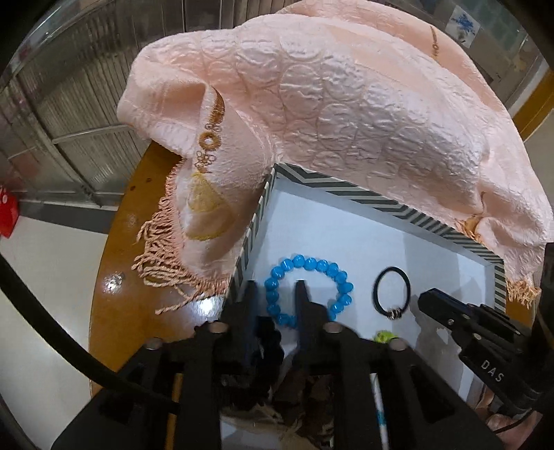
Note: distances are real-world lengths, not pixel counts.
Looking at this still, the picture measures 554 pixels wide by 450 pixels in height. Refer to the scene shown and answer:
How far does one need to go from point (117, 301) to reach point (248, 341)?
0.447ft

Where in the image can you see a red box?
(8,216)

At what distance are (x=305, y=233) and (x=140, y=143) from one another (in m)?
0.684

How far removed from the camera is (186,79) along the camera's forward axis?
0.087 metres

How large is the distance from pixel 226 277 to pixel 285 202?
76 mm

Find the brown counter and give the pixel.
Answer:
[117,277]

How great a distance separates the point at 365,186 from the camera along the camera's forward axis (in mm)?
193

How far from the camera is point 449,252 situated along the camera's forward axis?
0.615 feet

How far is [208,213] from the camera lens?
0.403 feet

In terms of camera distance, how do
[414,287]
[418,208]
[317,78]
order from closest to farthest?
[317,78], [414,287], [418,208]

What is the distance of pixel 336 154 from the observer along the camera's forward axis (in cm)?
16.1

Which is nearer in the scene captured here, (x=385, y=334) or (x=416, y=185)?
(x=385, y=334)

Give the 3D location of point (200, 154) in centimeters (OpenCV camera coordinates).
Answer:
(-4.3, -4.3, 10.7)

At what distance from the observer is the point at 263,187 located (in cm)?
14.7

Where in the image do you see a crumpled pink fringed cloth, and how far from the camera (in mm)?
(311, 114), 133 mm

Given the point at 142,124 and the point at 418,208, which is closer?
the point at 142,124

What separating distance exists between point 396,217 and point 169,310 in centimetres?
20.6

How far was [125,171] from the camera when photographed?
0.696 m

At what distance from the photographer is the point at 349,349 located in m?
0.066

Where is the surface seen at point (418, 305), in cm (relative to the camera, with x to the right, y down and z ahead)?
(12.3, 6.4, 14.7)
